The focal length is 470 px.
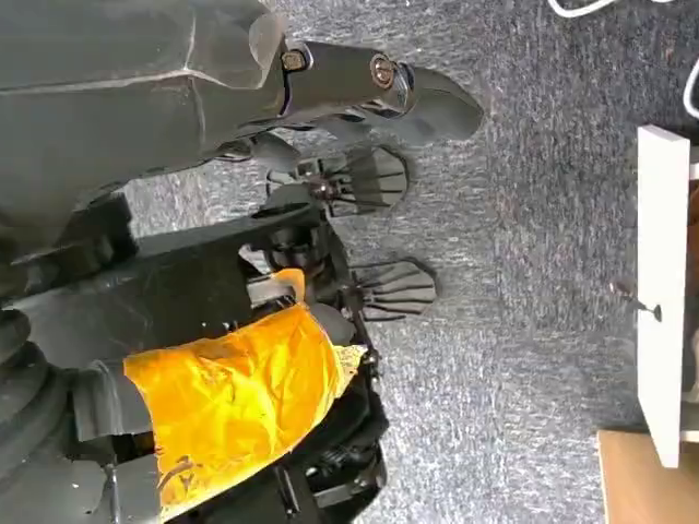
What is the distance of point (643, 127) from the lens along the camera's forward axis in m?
0.586

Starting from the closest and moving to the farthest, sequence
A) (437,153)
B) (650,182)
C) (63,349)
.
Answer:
1. (63,349)
2. (650,182)
3. (437,153)

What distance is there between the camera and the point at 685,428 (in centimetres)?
59.6

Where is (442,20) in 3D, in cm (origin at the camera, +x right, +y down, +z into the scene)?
(12.9, -33.5, 64.3)

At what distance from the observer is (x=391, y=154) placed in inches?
28.84

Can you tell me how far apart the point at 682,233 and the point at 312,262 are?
1.338 feet

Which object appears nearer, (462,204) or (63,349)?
(63,349)

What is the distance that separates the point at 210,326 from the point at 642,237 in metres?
0.590

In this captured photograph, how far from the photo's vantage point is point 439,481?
0.960 metres

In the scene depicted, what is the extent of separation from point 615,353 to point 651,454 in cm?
16.3

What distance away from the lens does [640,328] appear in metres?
0.683

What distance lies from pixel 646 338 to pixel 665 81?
0.346 metres

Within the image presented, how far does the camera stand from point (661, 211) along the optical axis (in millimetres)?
531

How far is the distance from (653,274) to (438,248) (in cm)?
30.6

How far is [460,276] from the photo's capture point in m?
0.771

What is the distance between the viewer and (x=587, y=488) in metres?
0.839

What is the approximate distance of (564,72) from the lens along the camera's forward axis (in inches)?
23.91

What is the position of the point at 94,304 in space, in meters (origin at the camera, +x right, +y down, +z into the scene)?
(-0.143, 0.024, 0.265)

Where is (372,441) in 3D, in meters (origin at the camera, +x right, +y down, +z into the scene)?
(0.021, 0.160, 0.414)

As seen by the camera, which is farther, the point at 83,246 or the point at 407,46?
the point at 407,46

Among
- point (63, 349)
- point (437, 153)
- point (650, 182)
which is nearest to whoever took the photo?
point (63, 349)

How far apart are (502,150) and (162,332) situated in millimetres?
551
